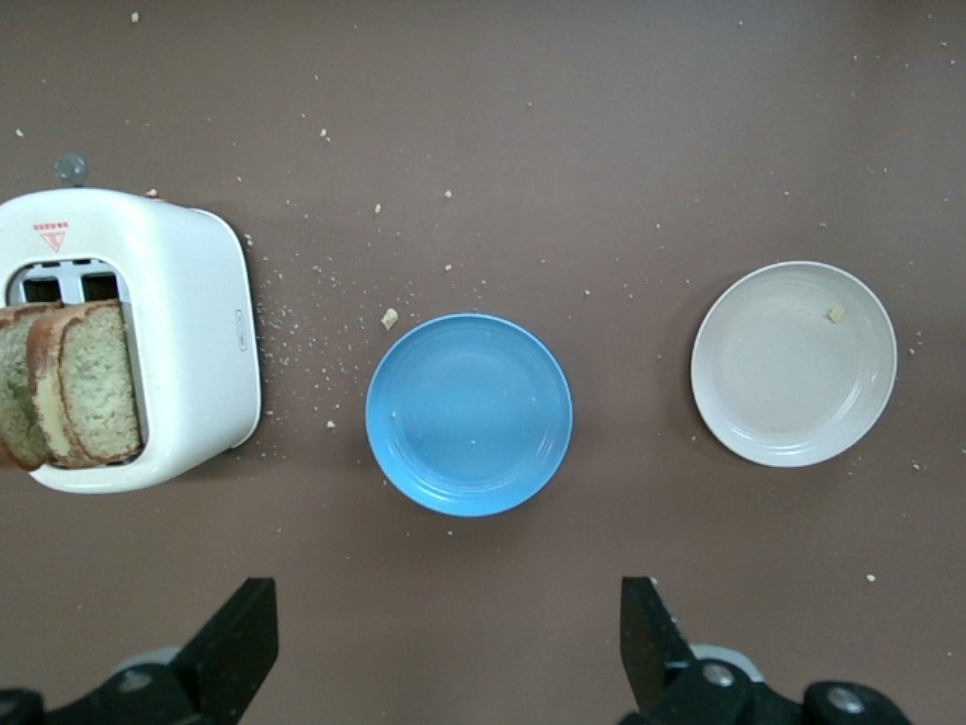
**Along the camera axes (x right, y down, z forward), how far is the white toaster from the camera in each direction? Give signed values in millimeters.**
(-228, -21, 435)

